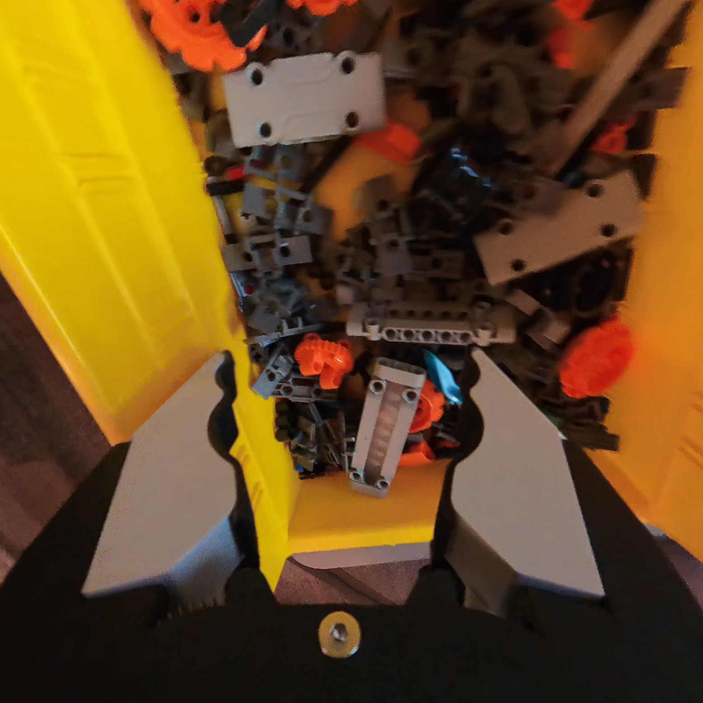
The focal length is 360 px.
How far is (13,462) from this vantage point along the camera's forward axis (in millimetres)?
1186

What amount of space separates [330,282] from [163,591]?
14.0 centimetres

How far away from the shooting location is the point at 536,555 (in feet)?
0.20

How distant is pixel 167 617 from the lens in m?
0.06

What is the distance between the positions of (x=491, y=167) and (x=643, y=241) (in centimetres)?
8.3

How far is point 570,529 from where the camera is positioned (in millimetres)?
65

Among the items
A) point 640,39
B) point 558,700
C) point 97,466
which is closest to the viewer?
point 558,700

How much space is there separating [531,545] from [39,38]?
0.518 feet

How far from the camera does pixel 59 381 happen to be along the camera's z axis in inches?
41.28

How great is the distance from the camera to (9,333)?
3.236 ft

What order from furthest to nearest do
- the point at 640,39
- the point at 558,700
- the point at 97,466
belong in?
the point at 640,39 > the point at 97,466 > the point at 558,700

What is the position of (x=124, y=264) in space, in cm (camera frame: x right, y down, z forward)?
(-6.8, -2.5, 11.2)

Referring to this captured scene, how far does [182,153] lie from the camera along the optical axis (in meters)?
0.15

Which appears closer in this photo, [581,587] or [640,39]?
[581,587]

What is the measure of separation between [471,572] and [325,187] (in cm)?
15.5

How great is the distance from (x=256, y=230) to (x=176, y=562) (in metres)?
0.14

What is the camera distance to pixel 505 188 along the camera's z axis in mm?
144

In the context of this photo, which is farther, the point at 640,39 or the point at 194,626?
the point at 640,39

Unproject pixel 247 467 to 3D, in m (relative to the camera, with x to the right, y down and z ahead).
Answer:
(-0.048, 0.054, 0.164)

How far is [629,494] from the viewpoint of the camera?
0.18 metres

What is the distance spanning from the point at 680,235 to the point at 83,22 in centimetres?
21.2

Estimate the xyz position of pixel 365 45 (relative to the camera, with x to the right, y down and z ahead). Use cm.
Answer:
(0.5, -10.7, 13.9)

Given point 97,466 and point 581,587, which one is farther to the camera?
point 97,466
